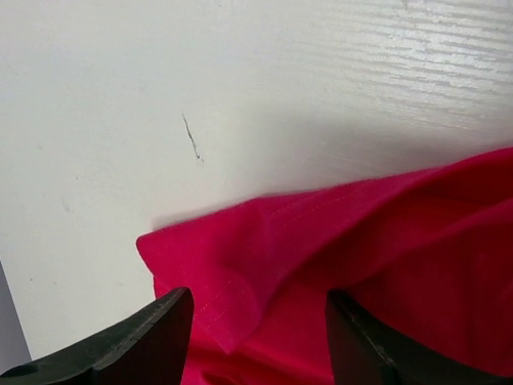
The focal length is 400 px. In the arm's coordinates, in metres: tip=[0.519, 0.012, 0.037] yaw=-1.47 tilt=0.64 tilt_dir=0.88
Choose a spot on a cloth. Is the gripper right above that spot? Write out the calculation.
Cloth: at (476, 255)
Spot straight below the gripper: (264, 291)
Error right in the image: about 0.067 m
Error up in the image: about 0.031 m
Image right, in the arm's axes = (cos(yaw), sin(yaw)) = (cos(-1.47), sin(-1.47)) = (0.101, -0.995)
Image up, in the arm's axes = (-sin(yaw), cos(yaw)) = (0.995, 0.101)
Move = error right * image right + error up * image up = 0.067 * (0.101, -0.995) + 0.031 * (0.995, 0.101) = (0.038, -0.064) m
Target = tip + move = (0.519, 0.012) + (0.038, -0.064) = (0.557, -0.052) m
Length of the move = sqrt(0.038^2 + (-0.064)^2) = 0.074 m
Lined up (within 0.02 m)? 0.074 >= 0.02, so no
